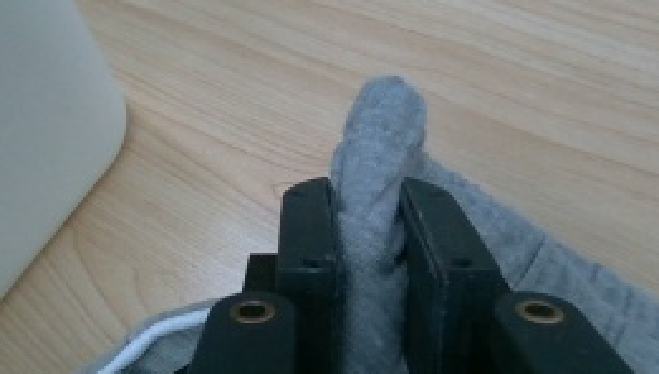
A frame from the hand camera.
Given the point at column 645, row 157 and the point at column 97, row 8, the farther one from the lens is the point at column 97, row 8.
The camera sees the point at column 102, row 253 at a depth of 0.190 meters.
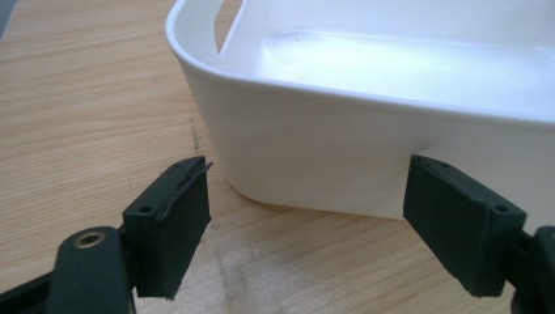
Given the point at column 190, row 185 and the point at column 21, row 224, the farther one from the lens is the point at column 21, row 224.
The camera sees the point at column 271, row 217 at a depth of 0.158 meters.
